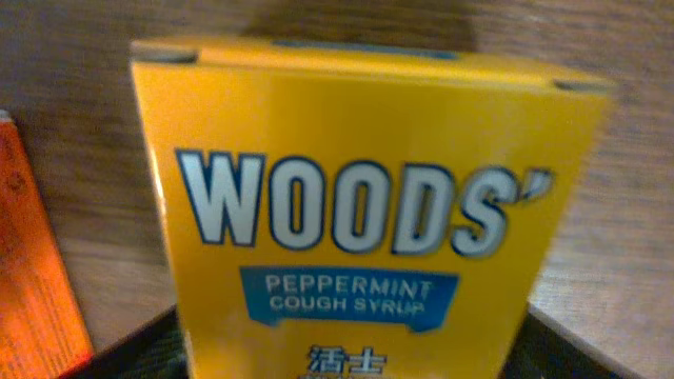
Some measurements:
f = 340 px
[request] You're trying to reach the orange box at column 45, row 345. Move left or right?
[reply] left
